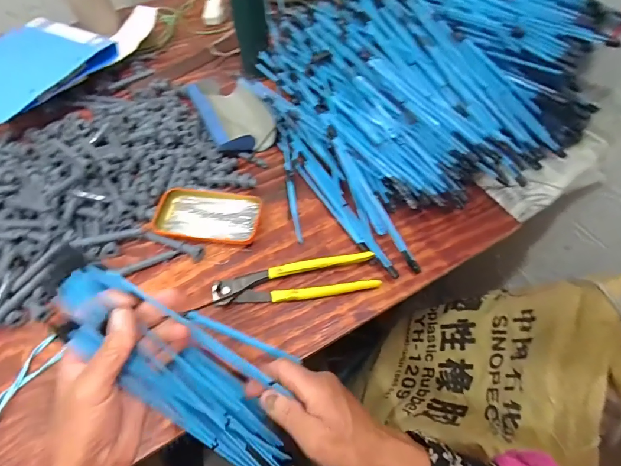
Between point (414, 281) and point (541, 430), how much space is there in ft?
0.886

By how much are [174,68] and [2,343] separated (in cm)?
57.0

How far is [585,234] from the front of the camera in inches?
27.13

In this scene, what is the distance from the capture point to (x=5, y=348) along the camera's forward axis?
0.427m

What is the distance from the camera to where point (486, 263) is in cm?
100.0

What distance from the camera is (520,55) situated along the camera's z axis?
50.6 centimetres

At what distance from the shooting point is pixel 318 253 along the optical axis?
0.482 metres

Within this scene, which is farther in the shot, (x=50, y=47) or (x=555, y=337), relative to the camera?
(x=50, y=47)

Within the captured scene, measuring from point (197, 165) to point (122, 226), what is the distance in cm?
14.3

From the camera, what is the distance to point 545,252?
0.804 m

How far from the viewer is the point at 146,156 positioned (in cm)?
56.2

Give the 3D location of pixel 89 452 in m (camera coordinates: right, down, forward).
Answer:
(-0.154, 0.153, 0.245)

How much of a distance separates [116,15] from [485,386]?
108.8 cm

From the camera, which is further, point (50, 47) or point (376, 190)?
point (50, 47)

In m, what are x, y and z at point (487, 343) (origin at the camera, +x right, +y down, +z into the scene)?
(0.322, 0.202, 0.674)

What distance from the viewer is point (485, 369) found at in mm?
656

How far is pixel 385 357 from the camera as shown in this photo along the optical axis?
90.3cm

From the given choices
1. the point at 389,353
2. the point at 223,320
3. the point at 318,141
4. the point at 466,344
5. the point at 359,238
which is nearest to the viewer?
the point at 223,320

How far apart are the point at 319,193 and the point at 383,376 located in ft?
1.789

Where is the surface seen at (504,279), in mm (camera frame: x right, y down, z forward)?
(498, 119, 948)

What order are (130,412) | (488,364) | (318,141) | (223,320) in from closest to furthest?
(130,412) < (223,320) < (318,141) < (488,364)

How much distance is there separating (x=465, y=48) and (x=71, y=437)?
627mm
